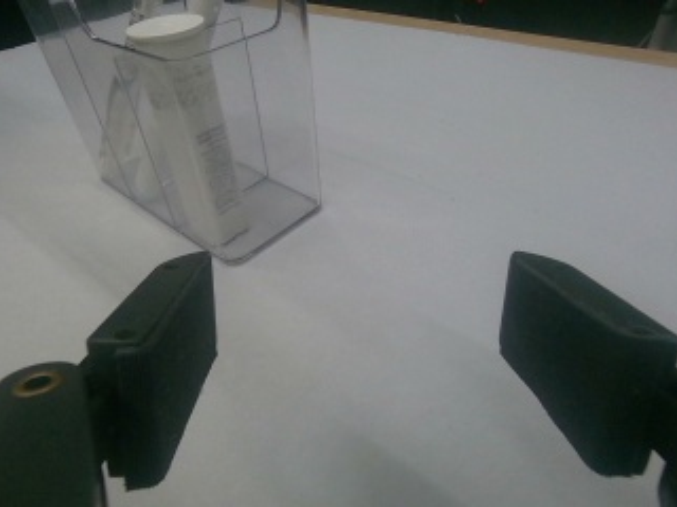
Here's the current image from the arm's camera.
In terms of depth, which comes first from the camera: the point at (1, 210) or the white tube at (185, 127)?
The white tube at (185, 127).

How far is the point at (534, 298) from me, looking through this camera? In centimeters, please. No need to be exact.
9 cm.

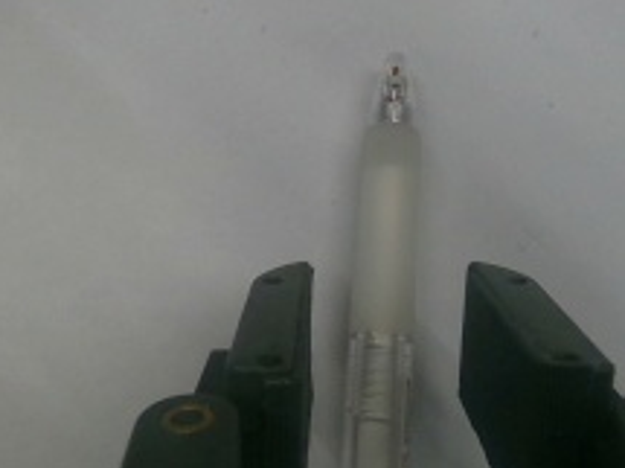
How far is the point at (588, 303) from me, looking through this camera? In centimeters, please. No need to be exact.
12 cm.

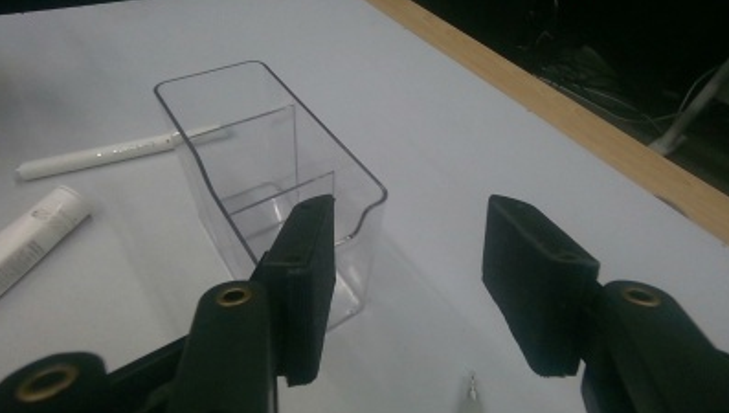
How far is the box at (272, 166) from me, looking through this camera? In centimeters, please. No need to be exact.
25 cm.

